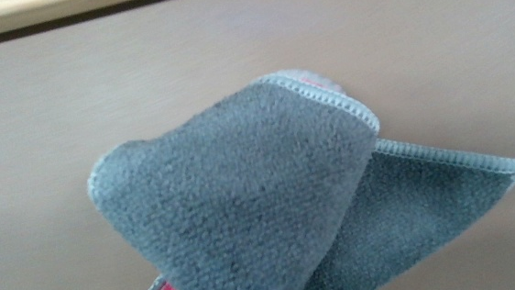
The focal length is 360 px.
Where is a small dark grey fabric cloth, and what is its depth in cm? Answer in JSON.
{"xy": [235, 200], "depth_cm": 11.7}
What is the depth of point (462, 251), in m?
0.161
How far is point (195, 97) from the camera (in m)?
0.150
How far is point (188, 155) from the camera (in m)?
0.123
